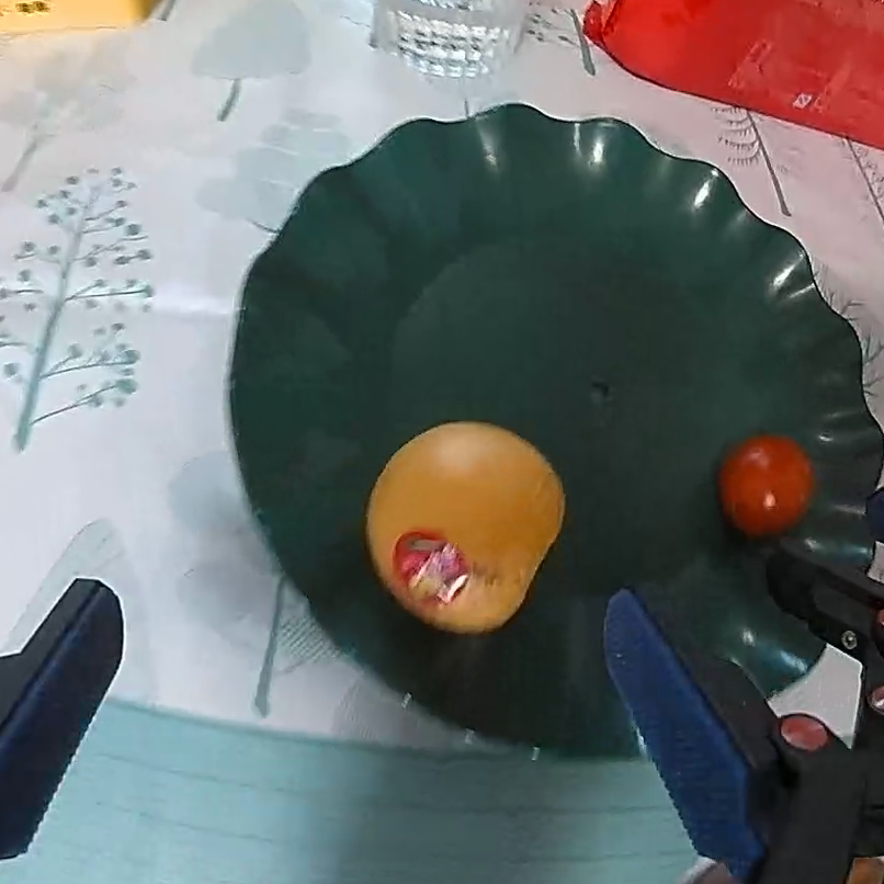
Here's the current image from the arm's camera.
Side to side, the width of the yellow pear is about 4.7 centimeters.
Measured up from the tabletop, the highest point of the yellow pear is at 5.3 centimeters.
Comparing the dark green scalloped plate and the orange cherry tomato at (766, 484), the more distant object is the dark green scalloped plate.
